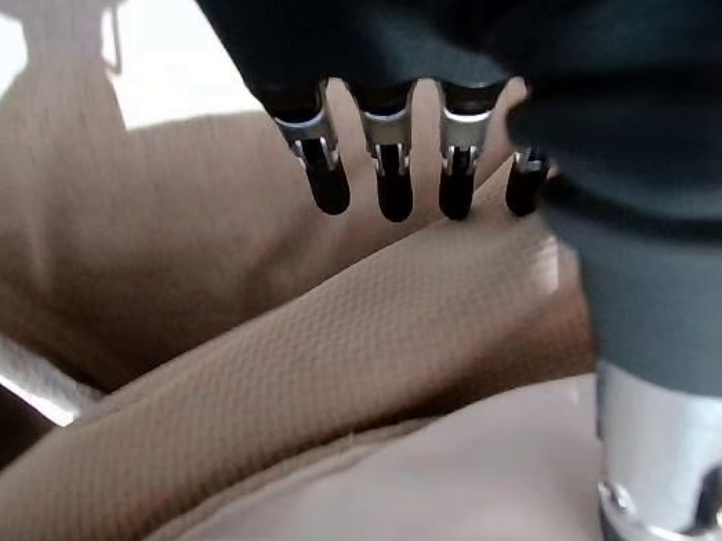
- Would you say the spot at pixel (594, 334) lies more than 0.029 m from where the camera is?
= yes
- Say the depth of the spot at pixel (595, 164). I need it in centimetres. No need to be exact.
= 5
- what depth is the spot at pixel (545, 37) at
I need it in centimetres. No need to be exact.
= 5
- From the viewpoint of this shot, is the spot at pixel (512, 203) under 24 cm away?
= yes
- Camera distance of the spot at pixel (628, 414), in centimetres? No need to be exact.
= 7
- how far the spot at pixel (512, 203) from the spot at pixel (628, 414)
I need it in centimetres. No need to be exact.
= 9
